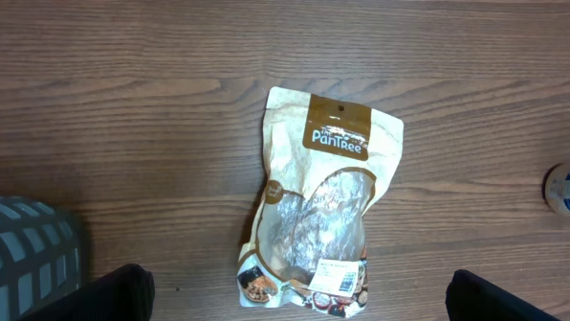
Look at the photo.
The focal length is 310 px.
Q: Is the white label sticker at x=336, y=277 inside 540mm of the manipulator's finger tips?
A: yes
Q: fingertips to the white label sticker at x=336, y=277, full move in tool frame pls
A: 39mm to the right / 161mm down / 166mm forward
